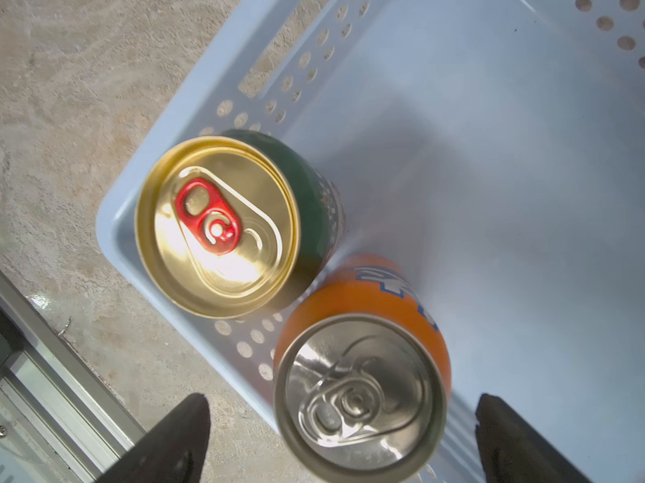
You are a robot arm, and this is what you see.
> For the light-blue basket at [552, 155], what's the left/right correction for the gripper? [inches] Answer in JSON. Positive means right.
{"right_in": 5.0}
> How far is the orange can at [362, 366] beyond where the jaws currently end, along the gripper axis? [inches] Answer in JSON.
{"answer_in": 0.3}
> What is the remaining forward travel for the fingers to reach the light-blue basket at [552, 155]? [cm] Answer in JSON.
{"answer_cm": 12.6}
